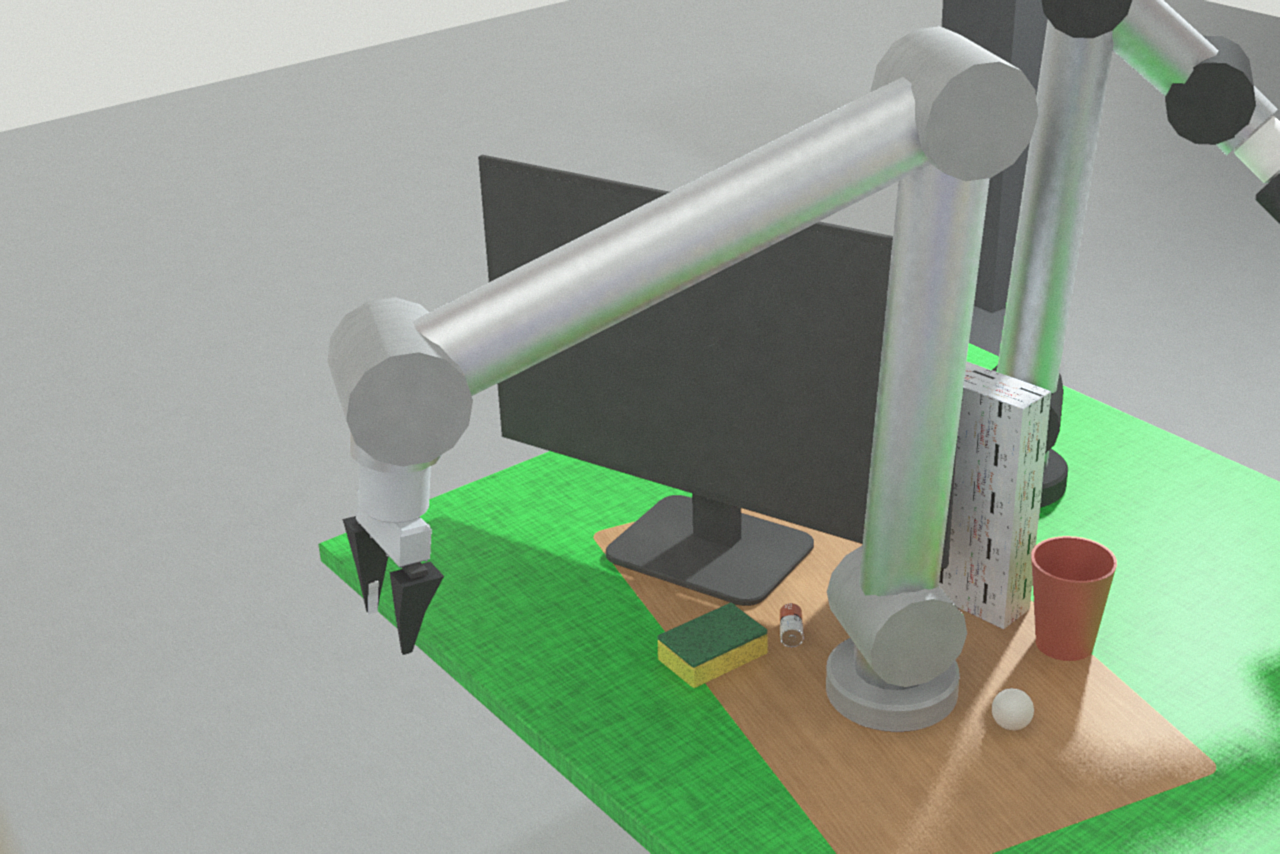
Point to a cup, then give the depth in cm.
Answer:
[1069, 601], 181.0 cm

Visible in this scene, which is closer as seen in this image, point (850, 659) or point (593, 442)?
point (850, 659)

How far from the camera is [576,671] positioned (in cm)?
187.4

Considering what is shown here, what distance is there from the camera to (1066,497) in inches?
84.96

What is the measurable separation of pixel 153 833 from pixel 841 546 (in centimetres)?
123.8

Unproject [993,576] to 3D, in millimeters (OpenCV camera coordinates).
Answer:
(398, 168, 1895)

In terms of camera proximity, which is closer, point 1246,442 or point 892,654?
point 892,654

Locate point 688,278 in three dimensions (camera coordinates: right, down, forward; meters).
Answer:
(0.042, -0.129, 1.468)

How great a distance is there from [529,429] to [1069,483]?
2.307 ft

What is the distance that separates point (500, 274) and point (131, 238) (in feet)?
9.818

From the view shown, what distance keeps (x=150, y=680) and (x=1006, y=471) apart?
5.701 feet

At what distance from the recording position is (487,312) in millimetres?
1437

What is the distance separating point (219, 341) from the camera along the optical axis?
4147 millimetres

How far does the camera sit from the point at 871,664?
1723 mm

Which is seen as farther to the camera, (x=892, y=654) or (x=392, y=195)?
(x=392, y=195)

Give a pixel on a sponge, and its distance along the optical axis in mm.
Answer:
[712,644], 1852 mm

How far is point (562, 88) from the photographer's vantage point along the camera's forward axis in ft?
19.076

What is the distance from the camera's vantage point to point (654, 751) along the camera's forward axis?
5.745 ft

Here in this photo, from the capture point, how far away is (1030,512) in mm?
1867
